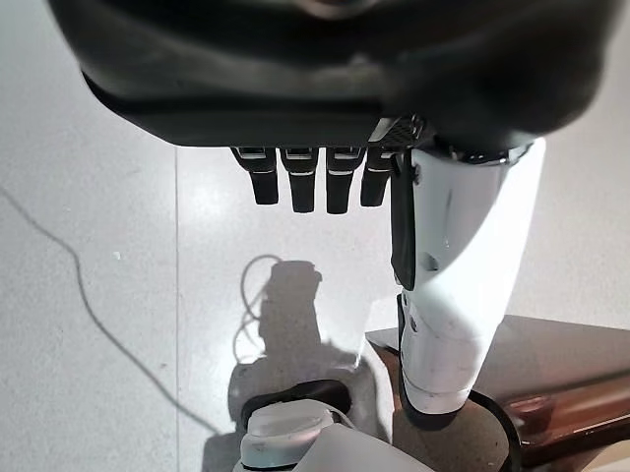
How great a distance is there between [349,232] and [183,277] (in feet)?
1.027

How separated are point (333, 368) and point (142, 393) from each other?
0.302m

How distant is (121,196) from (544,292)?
0.817 metres

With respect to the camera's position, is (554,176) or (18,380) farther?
(554,176)

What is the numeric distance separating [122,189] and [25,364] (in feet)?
1.048

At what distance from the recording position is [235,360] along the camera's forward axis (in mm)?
525

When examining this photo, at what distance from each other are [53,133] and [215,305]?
1.575 feet

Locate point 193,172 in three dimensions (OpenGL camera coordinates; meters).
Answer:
(-0.254, 0.118, -0.630)

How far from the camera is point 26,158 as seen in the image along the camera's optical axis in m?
0.608

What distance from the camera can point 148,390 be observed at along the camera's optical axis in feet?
1.639

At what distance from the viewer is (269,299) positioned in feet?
1.844

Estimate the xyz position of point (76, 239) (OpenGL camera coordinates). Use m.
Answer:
(-0.436, -0.013, -0.566)

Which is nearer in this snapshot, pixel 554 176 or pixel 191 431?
pixel 191 431

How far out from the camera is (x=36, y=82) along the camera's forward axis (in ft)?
2.179

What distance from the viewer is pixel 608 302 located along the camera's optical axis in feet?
1.953

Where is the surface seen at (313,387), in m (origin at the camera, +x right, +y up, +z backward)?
(-0.013, -0.251, -0.513)

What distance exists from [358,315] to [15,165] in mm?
702

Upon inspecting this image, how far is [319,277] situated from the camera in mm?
582

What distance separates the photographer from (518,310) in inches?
23.02

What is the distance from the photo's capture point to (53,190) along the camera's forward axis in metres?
0.593
